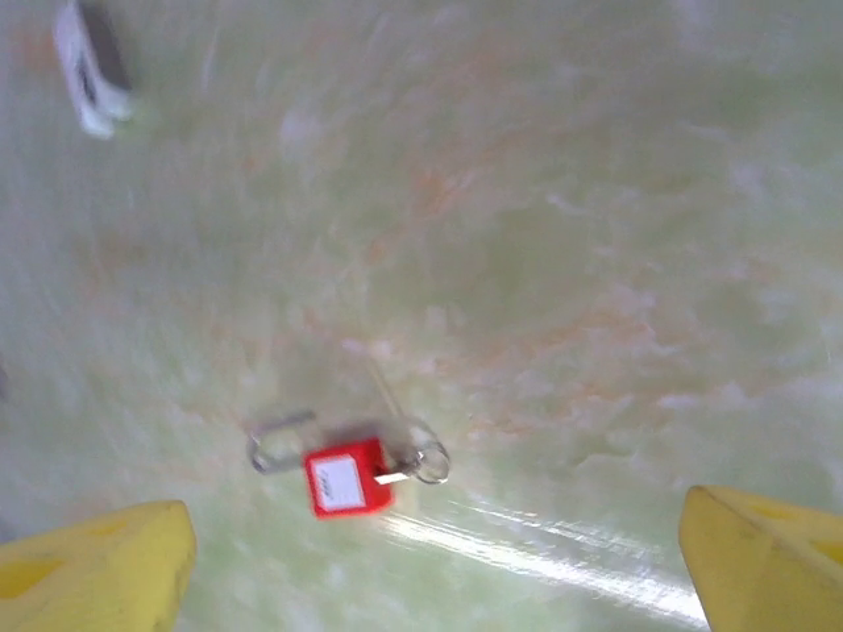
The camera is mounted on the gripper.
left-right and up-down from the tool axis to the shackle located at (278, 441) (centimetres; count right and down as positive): [-9.9, 14.5]
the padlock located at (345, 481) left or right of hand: left
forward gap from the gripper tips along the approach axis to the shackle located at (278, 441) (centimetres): 20.4
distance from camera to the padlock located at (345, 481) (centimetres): 28.8
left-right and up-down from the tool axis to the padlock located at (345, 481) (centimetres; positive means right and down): [-4.6, 13.2]
